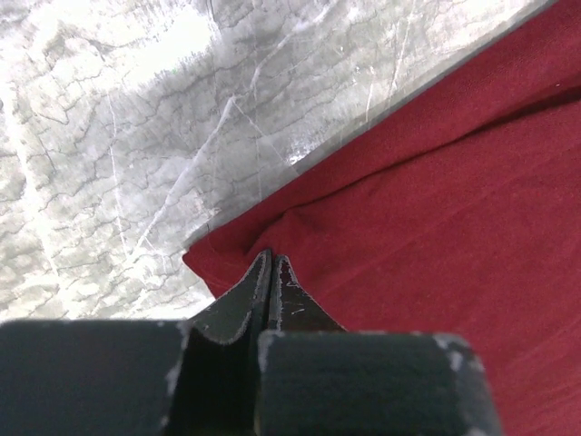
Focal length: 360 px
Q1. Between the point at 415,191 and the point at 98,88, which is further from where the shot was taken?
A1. The more distant is the point at 415,191.

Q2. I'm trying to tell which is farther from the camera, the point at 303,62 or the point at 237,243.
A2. My answer is the point at 237,243.

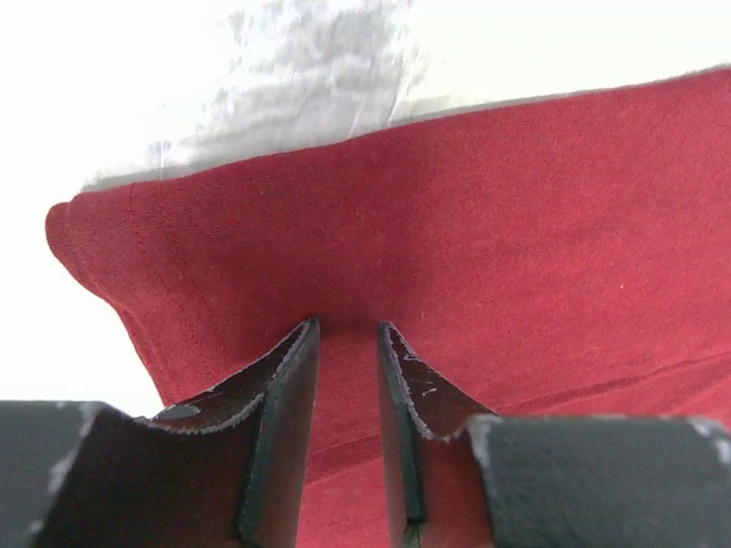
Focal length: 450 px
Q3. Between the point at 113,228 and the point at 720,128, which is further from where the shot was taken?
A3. The more distant is the point at 720,128.

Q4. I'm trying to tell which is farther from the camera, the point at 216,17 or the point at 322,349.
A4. My answer is the point at 322,349.

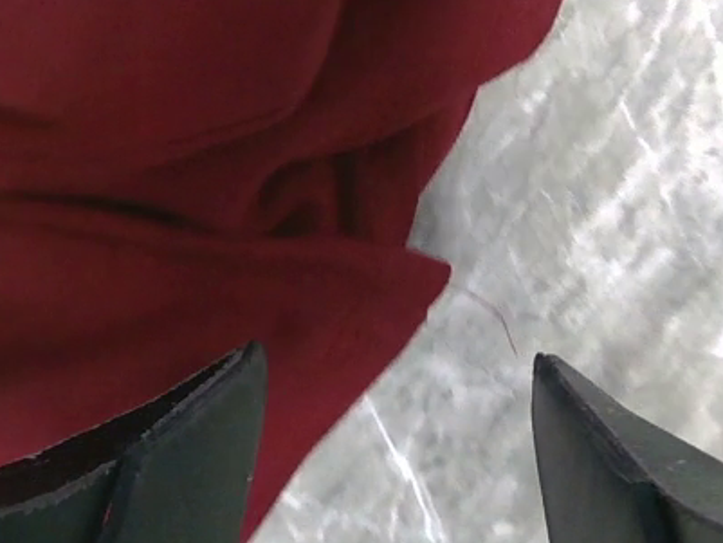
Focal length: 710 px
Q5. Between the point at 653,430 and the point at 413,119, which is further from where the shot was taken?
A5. The more distant is the point at 413,119.

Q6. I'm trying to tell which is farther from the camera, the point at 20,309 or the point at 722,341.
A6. My answer is the point at 722,341.

